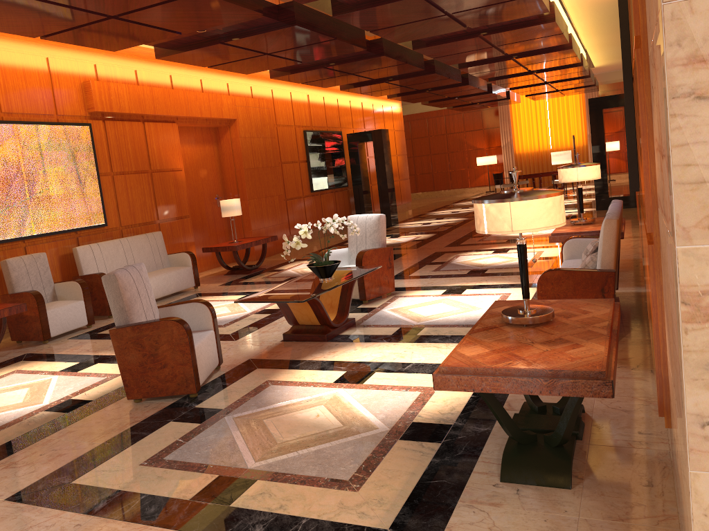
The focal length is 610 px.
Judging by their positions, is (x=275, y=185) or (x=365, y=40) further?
(x=275, y=185)

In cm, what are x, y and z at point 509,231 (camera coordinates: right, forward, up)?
(75, 297, 5)

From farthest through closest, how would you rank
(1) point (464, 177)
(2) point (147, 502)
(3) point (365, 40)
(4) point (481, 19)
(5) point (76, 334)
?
(1) point (464, 177) → (3) point (365, 40) → (4) point (481, 19) → (5) point (76, 334) → (2) point (147, 502)

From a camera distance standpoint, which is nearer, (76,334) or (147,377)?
(147,377)

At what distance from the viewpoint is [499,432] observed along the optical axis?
331 centimetres

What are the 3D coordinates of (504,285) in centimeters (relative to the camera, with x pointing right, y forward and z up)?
(172, 705, -51)

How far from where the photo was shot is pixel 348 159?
1649 centimetres

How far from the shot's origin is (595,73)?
77.6ft

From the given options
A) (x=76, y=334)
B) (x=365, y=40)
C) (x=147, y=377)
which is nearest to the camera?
(x=147, y=377)

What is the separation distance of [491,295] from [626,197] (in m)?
8.40

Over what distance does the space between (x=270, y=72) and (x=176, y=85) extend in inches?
63.4

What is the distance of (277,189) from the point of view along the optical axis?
1277 cm

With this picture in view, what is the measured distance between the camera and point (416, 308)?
6398 millimetres

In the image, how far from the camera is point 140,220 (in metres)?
9.39

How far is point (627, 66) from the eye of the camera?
407 cm

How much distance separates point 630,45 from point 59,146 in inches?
274

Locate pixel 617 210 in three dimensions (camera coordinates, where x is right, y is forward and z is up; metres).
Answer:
(2.11, 4.92, 0.24)

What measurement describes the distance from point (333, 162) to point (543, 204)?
12741 millimetres

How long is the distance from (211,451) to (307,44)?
246 inches

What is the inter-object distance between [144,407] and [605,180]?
11942mm

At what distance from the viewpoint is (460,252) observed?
9991 mm

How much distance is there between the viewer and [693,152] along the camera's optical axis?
150 centimetres

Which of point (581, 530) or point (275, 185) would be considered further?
point (275, 185)
